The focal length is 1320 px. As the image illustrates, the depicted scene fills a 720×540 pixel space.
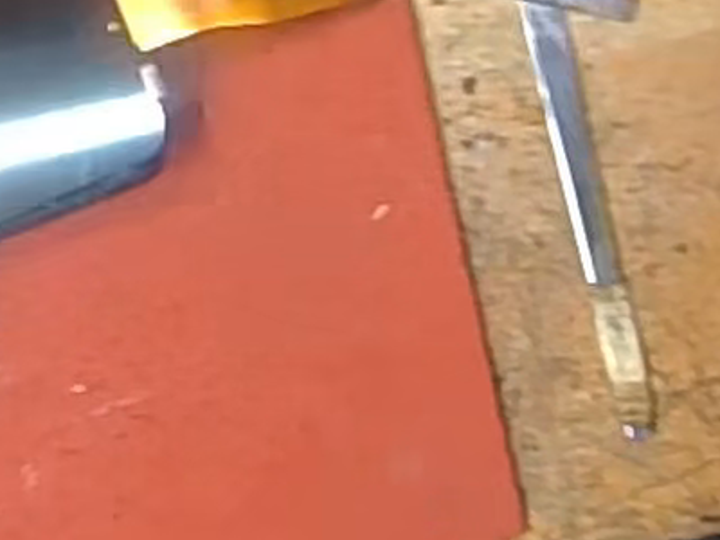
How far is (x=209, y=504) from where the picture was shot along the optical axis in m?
0.362

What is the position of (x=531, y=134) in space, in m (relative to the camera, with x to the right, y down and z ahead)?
(0.049, -0.039, 0.375)

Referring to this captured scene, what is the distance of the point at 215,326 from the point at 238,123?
0.057 meters

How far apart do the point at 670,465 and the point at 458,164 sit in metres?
0.103

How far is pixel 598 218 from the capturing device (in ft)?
1.230

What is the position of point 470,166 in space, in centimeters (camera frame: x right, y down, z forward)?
(3.1, -2.9, 37.4)

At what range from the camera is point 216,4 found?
0.356 meters

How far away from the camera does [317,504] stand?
0.363m

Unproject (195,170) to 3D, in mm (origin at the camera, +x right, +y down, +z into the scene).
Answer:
(-46, -28, 370)

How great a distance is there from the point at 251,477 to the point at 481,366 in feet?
0.230

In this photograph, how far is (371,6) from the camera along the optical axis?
0.371 metres

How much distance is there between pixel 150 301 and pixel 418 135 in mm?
88

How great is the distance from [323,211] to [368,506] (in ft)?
0.269

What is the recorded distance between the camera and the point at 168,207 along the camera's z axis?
1.209 feet

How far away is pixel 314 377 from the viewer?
0.362m

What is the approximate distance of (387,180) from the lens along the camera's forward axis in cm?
36.9

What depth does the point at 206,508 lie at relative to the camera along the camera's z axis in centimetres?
36.2

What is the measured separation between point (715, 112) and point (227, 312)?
0.150 m
